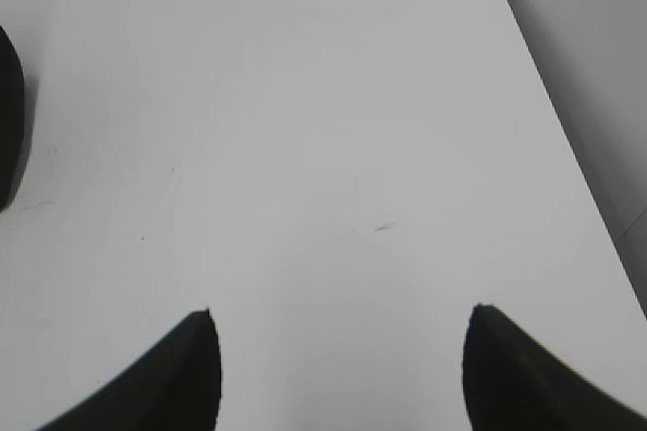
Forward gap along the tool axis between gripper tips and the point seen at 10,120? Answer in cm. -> Roughly 29.4 cm.
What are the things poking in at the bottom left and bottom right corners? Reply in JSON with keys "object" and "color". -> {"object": "gripper fingers", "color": "black"}
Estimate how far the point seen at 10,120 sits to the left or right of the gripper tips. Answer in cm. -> Left by 23.4 cm.
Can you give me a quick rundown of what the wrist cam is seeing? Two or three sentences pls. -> The view is mostly a bare, pale grey-white surface with a few small dark scuffs and specks. Two dark gripper fingers come in from the bottom corners, and part of a dark rounded object shows at the left edge. A slanted edge on the right separates the surface from a greyer area.
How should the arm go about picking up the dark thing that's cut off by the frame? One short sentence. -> Move the camera to get all of it in view first, then plan the grasp.
